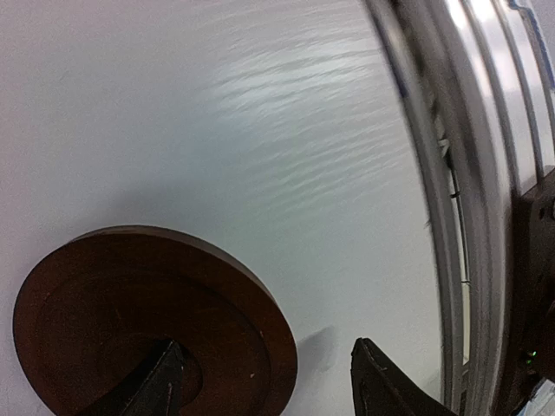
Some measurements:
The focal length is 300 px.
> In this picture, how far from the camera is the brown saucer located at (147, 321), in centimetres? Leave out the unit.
8.3
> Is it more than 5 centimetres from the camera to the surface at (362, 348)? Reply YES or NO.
YES
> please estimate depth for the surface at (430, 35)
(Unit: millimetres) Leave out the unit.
105
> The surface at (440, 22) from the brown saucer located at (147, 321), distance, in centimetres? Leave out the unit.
16.5
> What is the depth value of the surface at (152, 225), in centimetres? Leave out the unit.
9.0
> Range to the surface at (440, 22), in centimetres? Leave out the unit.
10.0
